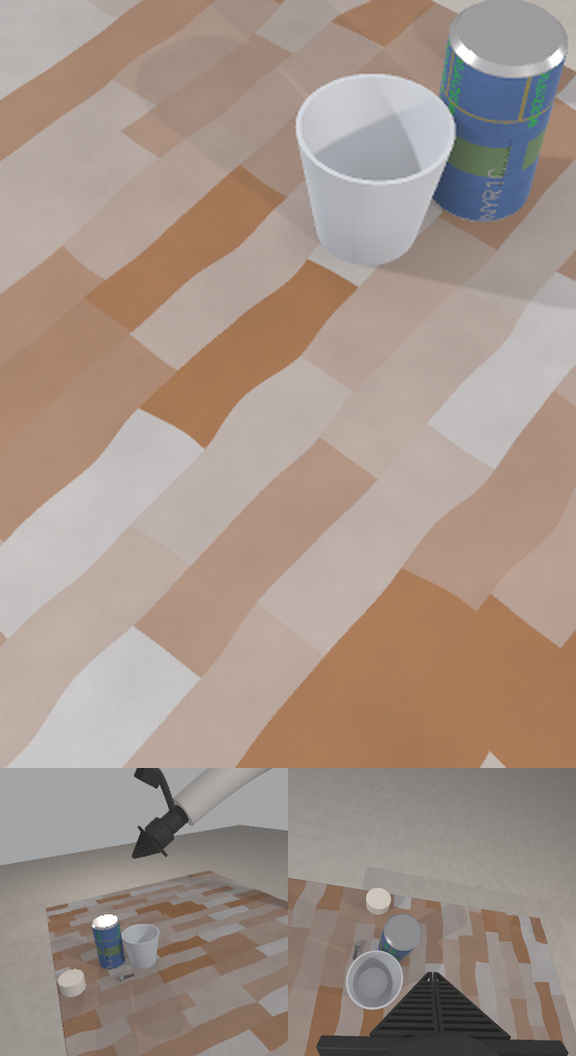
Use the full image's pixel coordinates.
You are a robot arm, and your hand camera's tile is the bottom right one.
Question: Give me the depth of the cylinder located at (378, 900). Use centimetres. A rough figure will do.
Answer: approximately 40 centimetres

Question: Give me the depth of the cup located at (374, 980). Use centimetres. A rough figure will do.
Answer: approximately 35 centimetres

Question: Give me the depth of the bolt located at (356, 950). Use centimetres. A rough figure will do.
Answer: approximately 36 centimetres

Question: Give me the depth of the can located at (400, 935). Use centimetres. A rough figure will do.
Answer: approximately 29 centimetres

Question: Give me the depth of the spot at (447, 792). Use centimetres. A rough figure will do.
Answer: approximately 193 centimetres

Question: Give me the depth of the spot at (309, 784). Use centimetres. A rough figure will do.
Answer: approximately 134 centimetres

